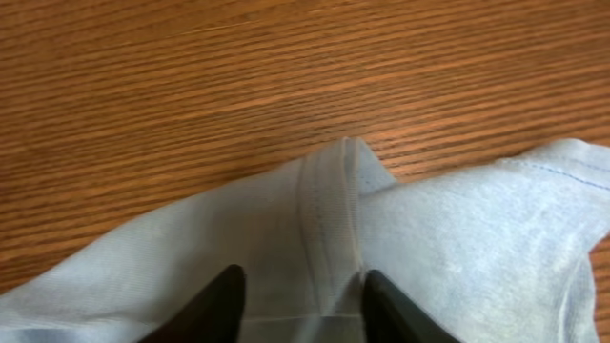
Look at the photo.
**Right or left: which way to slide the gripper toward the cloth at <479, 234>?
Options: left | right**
right

